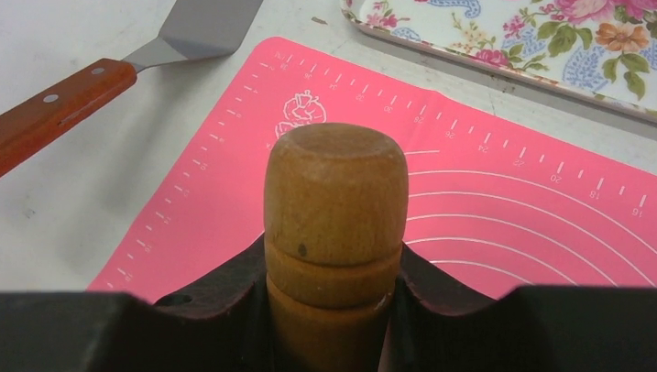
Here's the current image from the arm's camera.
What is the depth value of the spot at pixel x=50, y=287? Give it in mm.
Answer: About 244 millimetres.
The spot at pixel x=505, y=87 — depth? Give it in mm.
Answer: About 218 millimetres.
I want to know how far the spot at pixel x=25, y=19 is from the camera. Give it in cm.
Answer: About 33.7 centimetres.
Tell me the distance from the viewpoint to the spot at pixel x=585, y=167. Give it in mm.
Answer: About 194 millimetres.
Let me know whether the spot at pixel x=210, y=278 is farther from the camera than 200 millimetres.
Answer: Nope.
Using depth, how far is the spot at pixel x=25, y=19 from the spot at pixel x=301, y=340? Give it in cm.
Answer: About 39.8 centimetres.
